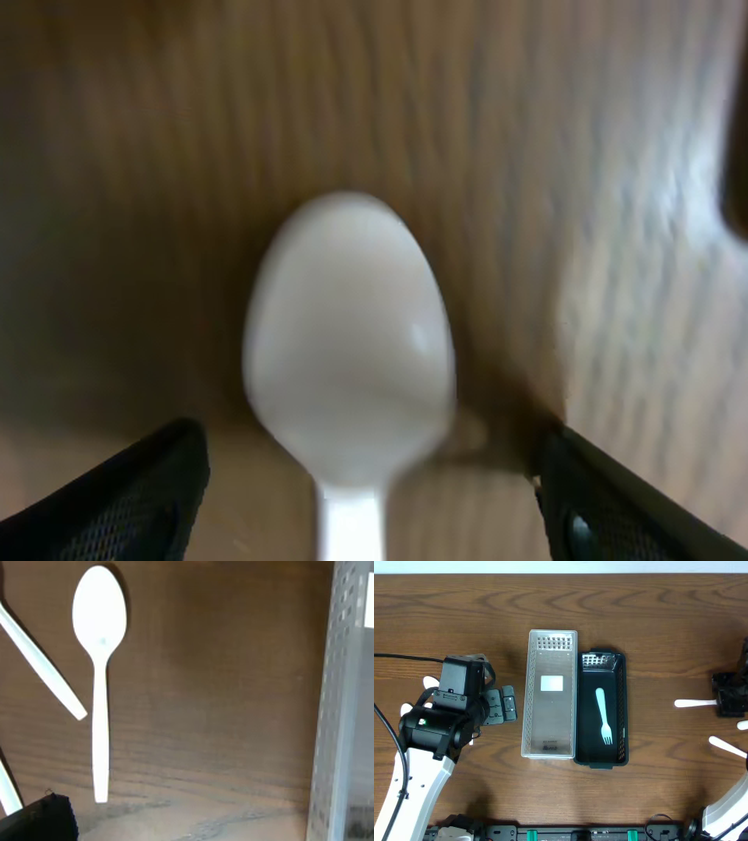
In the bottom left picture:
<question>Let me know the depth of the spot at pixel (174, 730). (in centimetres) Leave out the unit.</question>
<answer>29.3</answer>
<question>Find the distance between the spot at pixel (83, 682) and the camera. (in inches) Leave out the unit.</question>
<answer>11.7</answer>
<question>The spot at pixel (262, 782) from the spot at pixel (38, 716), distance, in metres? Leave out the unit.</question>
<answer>0.170</answer>
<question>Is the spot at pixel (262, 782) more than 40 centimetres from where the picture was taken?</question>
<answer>No</answer>
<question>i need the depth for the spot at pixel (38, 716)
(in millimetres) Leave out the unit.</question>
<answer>298</answer>
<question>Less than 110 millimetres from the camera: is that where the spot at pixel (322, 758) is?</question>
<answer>No</answer>
